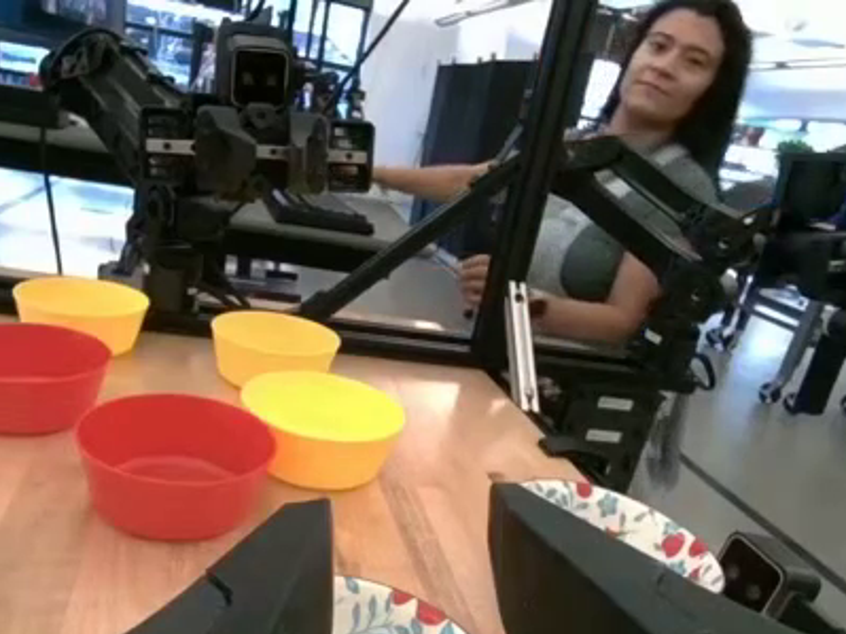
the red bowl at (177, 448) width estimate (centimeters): 10.9
